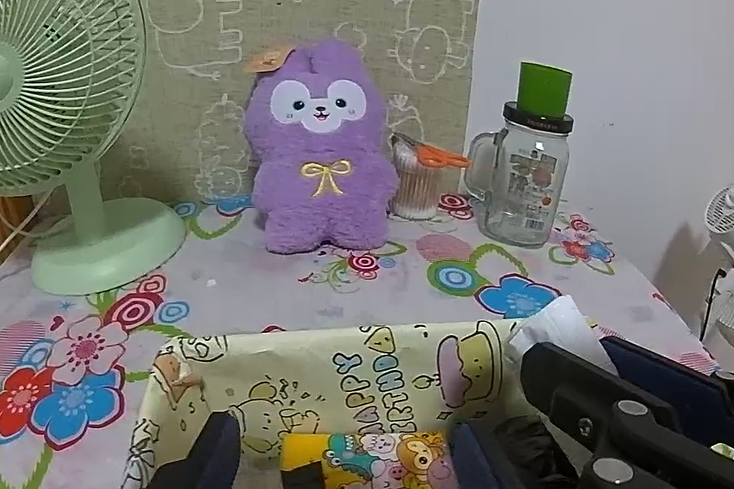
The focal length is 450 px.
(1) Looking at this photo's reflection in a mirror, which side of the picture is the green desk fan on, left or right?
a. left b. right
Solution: b
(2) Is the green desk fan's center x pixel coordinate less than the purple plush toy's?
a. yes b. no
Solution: a
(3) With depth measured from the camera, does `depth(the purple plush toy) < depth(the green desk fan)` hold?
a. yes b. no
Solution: b
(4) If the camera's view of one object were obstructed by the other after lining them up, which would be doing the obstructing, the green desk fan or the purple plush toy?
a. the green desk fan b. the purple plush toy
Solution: a
